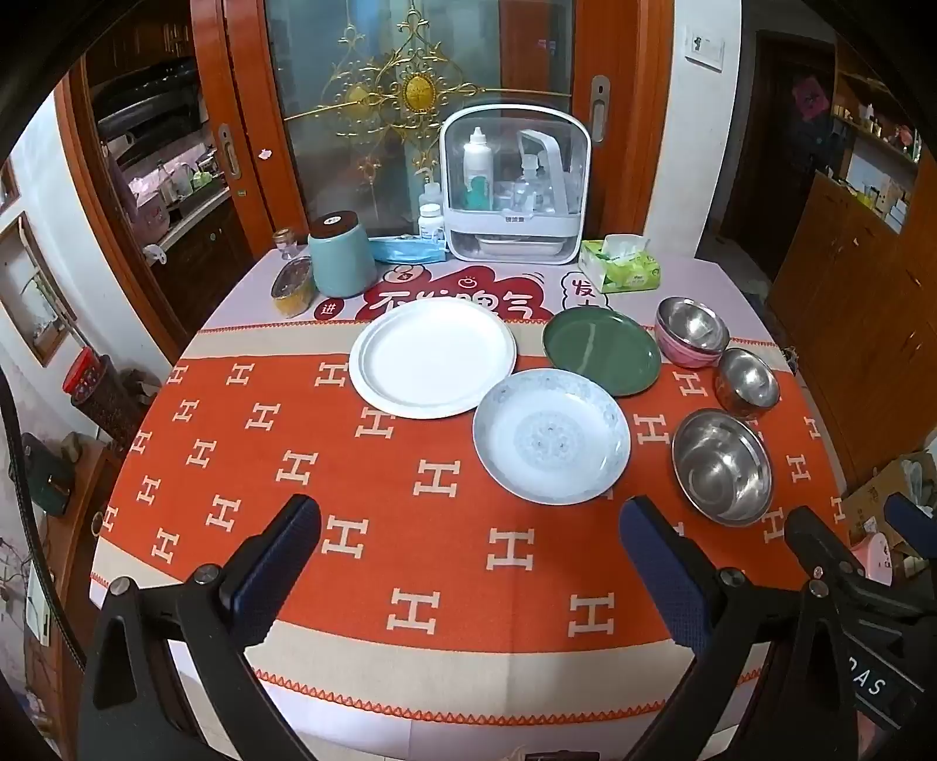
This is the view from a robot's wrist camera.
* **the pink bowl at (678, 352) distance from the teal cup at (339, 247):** 0.548 m
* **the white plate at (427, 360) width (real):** 0.229 m
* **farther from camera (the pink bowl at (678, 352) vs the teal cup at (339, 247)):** The teal cup
